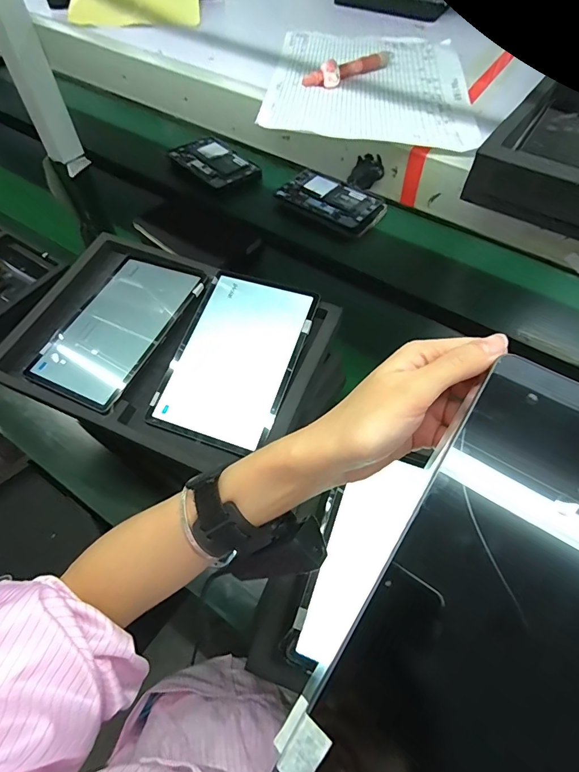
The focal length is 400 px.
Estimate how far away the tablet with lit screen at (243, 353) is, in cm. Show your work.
Edges: (263, 282), (201, 441)
Physical size parallel to the image plane ≈ 23.7 cm
Apparent size = √((263 − 201)² + (441 − 282)²) = 171 px
Distance from the camera = focal length × physical size / apparent size = 400 × 23.7 / 171 = 55.4 cm
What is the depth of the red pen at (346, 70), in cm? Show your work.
Edges: (303, 86), (389, 52)
Physical size parallel to the image plane ≈ 10.3 cm
Apparent size = √((389 − 303)² + (86 − 52)²) = 92 px
Distance from the camera = focal length × physical size / apparent size = 400 × 10.3 / 92 = 44.8 cm
